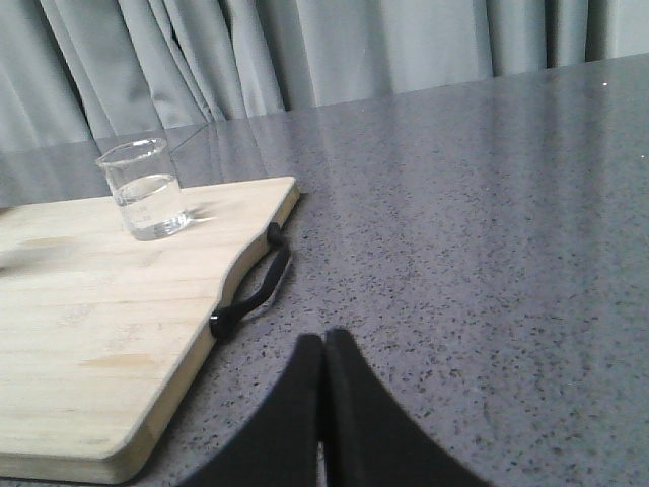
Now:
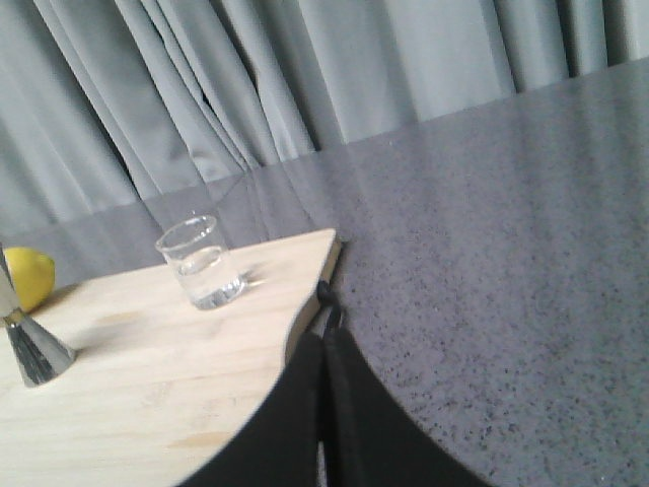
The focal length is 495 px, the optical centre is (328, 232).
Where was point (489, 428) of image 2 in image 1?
[429, 372]
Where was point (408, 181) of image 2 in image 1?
[376, 144]
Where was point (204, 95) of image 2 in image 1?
[173, 34]
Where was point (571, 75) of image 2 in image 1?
[548, 66]
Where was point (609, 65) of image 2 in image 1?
[587, 60]
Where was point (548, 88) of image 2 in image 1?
[525, 75]
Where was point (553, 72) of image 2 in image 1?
[531, 61]
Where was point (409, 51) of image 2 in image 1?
[393, 18]
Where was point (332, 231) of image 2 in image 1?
[291, 179]
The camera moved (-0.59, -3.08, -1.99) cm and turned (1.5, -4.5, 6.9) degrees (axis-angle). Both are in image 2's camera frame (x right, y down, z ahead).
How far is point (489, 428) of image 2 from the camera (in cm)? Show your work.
Same point in image 1: (429, 372)
Lens distortion: small
With the camera's turn undone = (429, 372) rotated by (-1.5, 4.5, -6.9) degrees = (489, 373)
Disparity in y = 373 - 428 = -55 px
Pixels from centre = 373 - 232 = 141 px
Depth = (focal length * move down - pixels from centre * move ahead) / disparity = (495 * (-3.08) - 141 * (-1.99)) / (-55) = (-1524.6 - (-280.59)) / (-55) = -1244.01 / (-55) = 22.6 cm
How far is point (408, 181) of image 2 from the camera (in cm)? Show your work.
Same point in image 1: (376, 144)
Lens distortion: small
With the camera's turn undone = (376, 144) rotated by (-1.5, 4.5, -6.9) degrees = (405, 149)
Disparity in y = 149 - 181 = -32 px
Pixels from centre = 149 - 232 = -83 px
Depth = (focal length * move down - pixels from centre * move ahead) / disparity = (495 * (-3.08) - (-83) * (-1.99)) / (-32) = (-1524.6 - 165.17) / (-32) = -1689.77 / (-32) = 52.8 cm
